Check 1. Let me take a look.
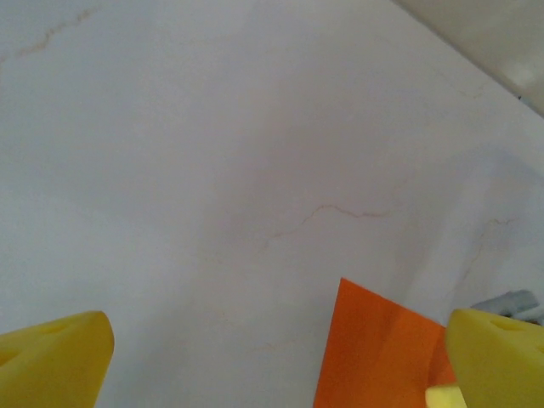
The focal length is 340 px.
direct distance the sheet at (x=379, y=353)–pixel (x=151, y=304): 17.8cm
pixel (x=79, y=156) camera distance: 19.1cm
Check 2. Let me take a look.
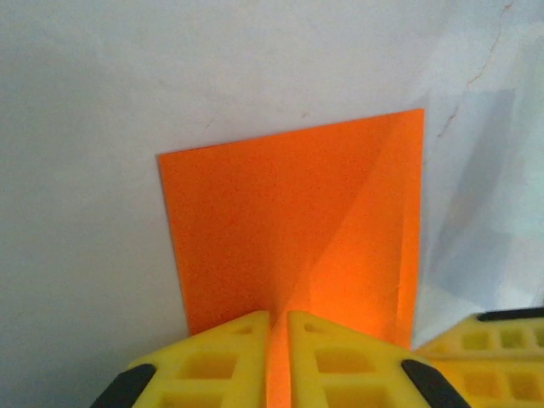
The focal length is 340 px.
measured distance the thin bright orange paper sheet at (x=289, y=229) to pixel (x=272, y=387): 5.0cm
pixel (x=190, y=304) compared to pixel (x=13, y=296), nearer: pixel (x=13, y=296)
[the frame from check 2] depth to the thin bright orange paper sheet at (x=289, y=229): 9.1cm
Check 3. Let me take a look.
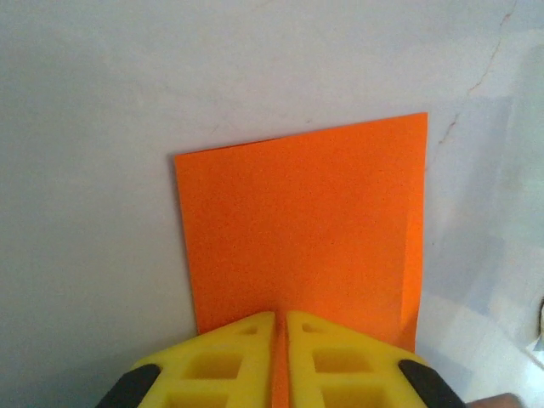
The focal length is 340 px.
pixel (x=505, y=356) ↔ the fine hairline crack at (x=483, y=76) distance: 25.4cm
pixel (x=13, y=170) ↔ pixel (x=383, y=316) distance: 12.4cm
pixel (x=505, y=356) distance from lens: 28.1cm
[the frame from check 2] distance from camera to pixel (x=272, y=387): 10.1cm
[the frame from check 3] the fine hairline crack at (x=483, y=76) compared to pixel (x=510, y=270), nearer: the fine hairline crack at (x=483, y=76)
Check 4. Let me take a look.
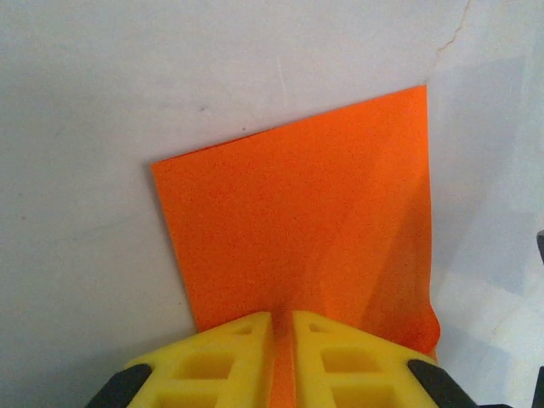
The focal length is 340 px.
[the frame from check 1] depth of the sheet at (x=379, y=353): 26.0cm
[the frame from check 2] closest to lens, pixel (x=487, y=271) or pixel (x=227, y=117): pixel (x=227, y=117)
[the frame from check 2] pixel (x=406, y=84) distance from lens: 11.1cm
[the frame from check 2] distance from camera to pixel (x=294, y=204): 9.0cm
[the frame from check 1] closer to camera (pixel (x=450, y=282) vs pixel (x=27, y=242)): pixel (x=27, y=242)
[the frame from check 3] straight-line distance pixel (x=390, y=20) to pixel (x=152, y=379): 11.0cm
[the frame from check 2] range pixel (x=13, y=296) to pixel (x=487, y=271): 23.2cm
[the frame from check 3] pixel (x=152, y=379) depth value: 5.9cm
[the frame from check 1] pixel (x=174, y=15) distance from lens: 24.7cm
